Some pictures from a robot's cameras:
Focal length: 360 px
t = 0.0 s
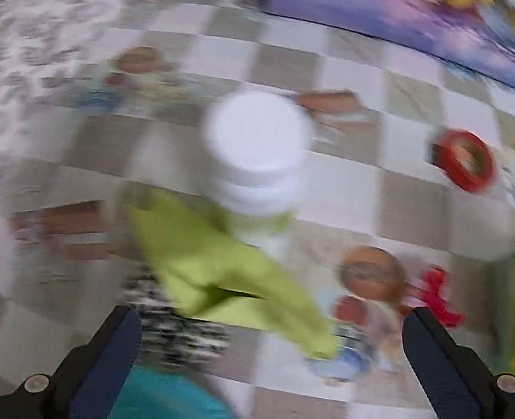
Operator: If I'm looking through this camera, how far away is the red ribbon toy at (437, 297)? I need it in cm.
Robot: 21.5cm
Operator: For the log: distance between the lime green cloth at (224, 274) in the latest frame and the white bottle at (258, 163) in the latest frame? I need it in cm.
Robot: 8.2cm
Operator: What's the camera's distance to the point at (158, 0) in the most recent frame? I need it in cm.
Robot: 37.9cm
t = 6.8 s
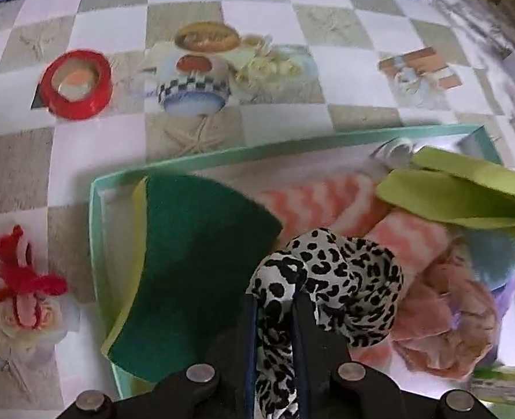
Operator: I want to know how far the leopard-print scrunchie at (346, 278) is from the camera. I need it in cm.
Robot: 13.3cm
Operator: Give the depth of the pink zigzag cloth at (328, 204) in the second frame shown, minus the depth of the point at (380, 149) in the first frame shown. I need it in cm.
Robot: -8.2cm
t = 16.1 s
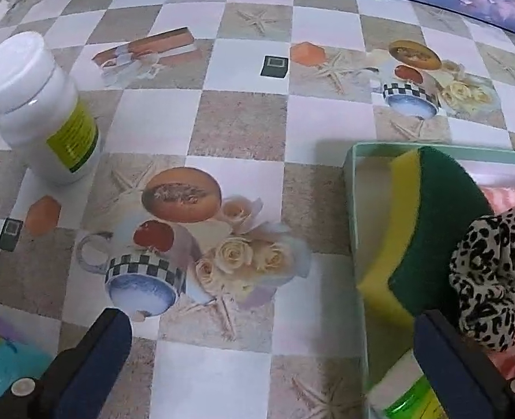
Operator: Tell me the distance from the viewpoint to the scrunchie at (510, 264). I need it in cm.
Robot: 14.3cm
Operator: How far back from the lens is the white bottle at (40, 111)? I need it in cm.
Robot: 16.8cm
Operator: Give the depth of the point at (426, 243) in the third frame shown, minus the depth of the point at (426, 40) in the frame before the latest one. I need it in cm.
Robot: -15.7cm
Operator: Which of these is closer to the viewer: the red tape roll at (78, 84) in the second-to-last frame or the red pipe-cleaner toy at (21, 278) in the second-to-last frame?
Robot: the red pipe-cleaner toy
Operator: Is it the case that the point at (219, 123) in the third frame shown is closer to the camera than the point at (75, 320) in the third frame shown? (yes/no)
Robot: no
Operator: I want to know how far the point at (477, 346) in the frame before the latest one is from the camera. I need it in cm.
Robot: 15.7cm
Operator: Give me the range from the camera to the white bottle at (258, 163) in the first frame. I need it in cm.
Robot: 16.1cm
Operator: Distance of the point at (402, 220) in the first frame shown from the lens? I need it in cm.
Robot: 26.2cm
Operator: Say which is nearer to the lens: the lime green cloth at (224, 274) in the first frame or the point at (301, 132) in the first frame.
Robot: the point at (301, 132) in the first frame
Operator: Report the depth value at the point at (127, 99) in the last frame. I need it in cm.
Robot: 26.1cm
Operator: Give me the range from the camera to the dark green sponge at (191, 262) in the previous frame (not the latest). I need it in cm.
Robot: 15.0cm
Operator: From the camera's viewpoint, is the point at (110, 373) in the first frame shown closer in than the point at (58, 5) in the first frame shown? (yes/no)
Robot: yes
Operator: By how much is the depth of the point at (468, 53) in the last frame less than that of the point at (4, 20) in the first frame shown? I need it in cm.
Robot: 9.2cm
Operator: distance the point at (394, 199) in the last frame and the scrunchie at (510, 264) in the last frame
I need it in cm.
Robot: 7.2cm
